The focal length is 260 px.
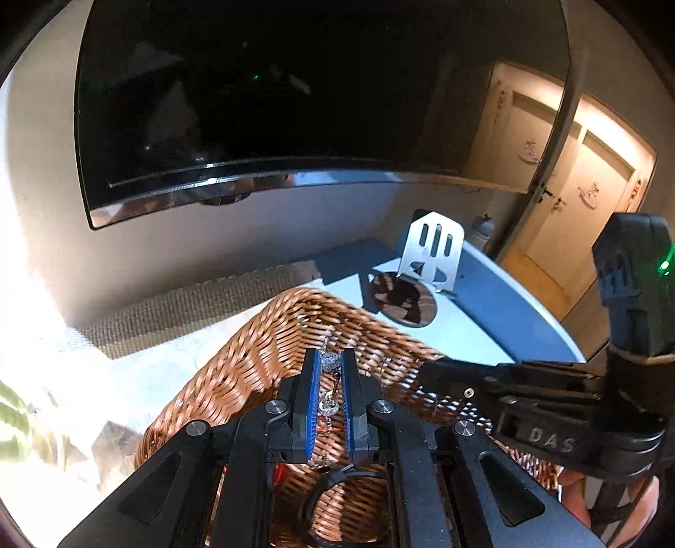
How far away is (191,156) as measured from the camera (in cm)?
8.0

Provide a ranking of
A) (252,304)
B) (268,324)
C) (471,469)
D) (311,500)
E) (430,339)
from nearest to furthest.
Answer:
(471,469) → (311,500) → (268,324) → (252,304) → (430,339)

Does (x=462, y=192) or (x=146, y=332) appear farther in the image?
(x=462, y=192)

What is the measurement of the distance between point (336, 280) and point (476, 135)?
0.238 meters

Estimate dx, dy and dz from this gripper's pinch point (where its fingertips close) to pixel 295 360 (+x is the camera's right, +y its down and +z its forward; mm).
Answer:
(-31, 27, 84)

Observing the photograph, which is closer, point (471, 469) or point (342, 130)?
point (471, 469)

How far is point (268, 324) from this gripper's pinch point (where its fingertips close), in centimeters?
6.1

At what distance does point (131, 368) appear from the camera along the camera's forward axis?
0.535 ft

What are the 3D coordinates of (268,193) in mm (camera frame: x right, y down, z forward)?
(-61, -91, 234)

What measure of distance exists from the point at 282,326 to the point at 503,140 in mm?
353

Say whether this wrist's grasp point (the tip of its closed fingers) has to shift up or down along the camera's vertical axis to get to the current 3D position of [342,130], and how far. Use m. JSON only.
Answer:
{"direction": "up", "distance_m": 0.115}

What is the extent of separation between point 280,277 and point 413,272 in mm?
141

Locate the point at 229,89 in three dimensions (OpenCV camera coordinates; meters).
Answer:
(-0.038, -0.073, 0.070)

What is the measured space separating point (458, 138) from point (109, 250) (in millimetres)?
314

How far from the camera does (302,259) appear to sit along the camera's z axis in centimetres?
33.5

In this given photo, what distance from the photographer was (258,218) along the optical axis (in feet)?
0.807

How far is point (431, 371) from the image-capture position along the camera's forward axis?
0.141 metres

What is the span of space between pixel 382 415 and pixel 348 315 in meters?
0.124

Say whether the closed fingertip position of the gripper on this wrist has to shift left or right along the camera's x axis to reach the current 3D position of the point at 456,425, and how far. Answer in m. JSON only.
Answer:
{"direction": "right", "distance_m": 0.039}

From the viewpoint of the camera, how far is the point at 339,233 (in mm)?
342

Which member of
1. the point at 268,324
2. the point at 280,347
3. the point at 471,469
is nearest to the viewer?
the point at 471,469

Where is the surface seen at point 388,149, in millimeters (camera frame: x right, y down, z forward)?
(35, -87, 144)

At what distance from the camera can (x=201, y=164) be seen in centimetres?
8.5

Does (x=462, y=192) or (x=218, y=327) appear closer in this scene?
(x=218, y=327)

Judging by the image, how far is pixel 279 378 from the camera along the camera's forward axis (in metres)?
0.199

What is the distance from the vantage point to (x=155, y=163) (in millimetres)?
71

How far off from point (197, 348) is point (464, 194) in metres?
0.602
